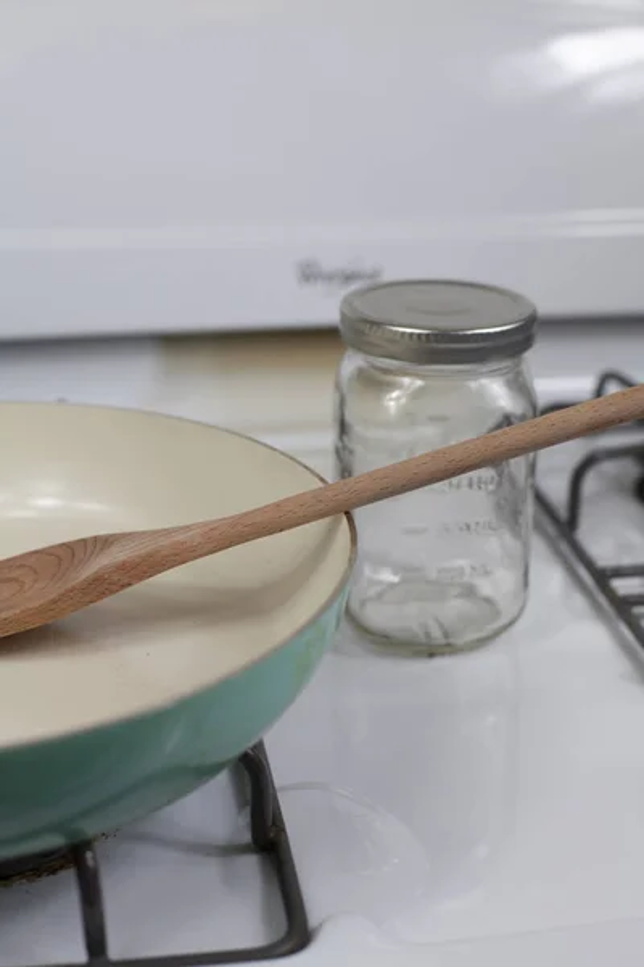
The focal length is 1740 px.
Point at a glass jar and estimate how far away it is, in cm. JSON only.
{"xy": [421, 410], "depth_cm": 75.8}
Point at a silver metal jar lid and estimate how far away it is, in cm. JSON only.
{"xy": [437, 321], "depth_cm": 70.4}
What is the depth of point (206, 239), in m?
0.837
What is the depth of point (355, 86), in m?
0.831
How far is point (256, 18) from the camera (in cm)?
81.8
